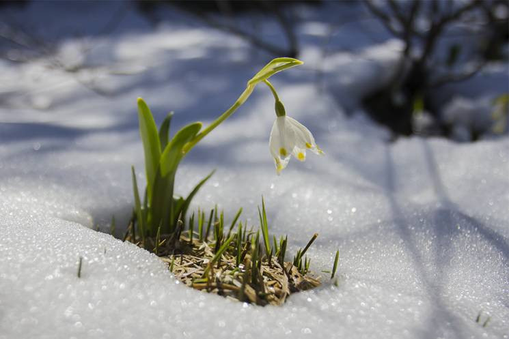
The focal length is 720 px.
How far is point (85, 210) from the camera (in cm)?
50.2
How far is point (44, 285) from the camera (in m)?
0.39
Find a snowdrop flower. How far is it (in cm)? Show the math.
Position in the image: (290, 141)
Endpoints: (277, 108), (297, 159)
Span in the image = √((297 − 277)² + (159 − 108)²) = 55 px
Actual span ≈ 3.2 cm
Depth = focal length × actual span ÷ span in the image = 720 × 3.2 ÷ 55 = 41.9 cm
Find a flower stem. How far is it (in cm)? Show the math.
Position in the image: (220, 119)
Endpoints: (183, 152), (254, 86)
Span in the image = √((254 − 183)² + (152 − 86)²) = 97 px
Actual span ≈ 5.8 cm
Depth = focal length × actual span ÷ span in the image = 720 × 5.8 ÷ 97 = 43.1 cm
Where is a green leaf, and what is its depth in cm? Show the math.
Position in the image: (168, 179)
Endpoints: (153, 230), (184, 126)
Span in the image = √((184 − 153)² + (230 − 126)²) = 109 px
Actual span ≈ 6.9 cm
Depth = focal length × actual span ÷ span in the image = 720 × 6.9 ÷ 109 = 45.6 cm
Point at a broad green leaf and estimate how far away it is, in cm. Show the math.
Position in the image: (149, 142)
Endpoints: (142, 99), (149, 201)
Span in the image = √((149 − 142)² + (201 − 99)²) = 102 px
Actual span ≈ 6.5 cm
Depth = focal length × actual span ÷ span in the image = 720 × 6.5 ÷ 102 = 45.9 cm
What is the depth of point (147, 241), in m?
0.47
